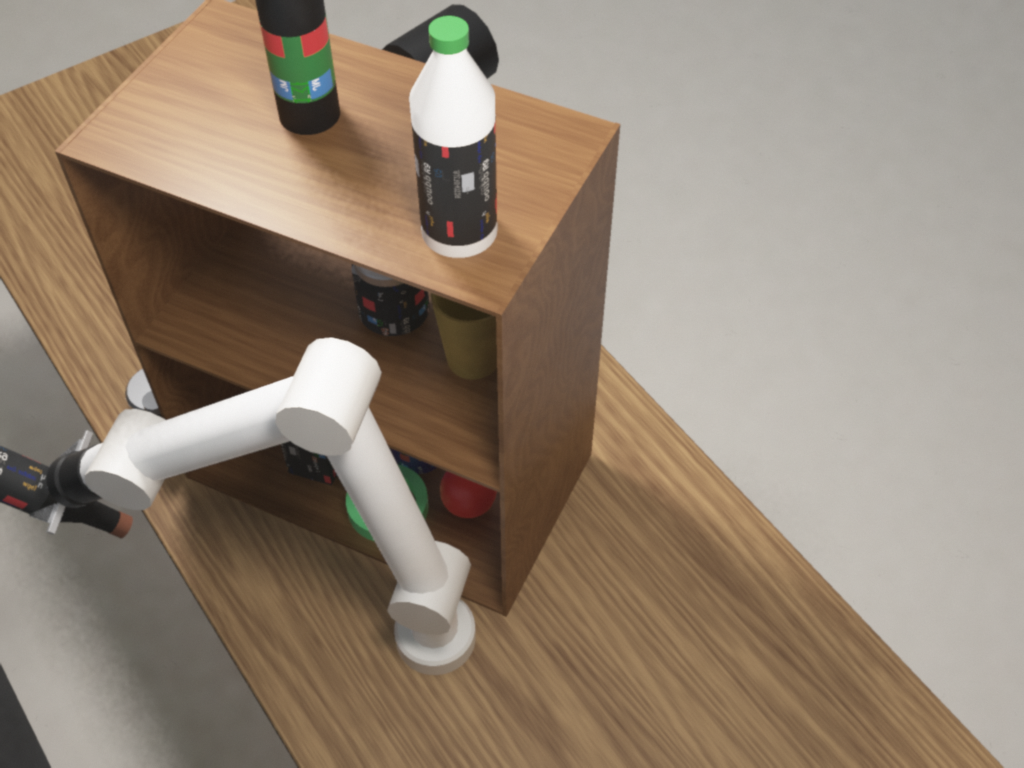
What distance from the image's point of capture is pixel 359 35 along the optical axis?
3.51 metres

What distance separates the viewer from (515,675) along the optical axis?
4.865 feet

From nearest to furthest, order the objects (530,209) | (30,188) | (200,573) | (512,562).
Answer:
(530,209), (512,562), (200,573), (30,188)

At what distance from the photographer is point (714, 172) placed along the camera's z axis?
317.5 cm

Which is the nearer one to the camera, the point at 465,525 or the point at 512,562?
the point at 512,562

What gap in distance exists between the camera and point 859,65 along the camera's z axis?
3.42 metres

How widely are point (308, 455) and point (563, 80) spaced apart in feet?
6.76

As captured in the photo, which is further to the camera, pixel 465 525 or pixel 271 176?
pixel 465 525

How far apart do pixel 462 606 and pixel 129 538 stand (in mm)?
1276

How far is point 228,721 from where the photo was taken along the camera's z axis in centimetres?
231.4

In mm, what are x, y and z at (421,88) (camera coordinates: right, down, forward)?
(-71, -232, 974)

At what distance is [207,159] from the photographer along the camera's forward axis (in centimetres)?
117.3

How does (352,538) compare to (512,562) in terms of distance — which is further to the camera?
(352,538)

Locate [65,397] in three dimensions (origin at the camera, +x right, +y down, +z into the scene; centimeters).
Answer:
(-99.5, 3.0, 275.9)

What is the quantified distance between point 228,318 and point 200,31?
1.066 ft

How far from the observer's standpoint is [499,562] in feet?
5.14

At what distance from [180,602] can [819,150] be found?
1948 millimetres

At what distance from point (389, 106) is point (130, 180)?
0.843 ft

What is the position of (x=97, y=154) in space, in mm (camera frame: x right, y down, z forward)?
(-394, -218, 1177)

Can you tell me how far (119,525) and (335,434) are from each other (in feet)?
1.78

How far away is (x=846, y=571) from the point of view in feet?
8.19

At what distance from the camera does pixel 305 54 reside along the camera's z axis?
1118 millimetres

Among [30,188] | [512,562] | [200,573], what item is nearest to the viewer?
[512,562]
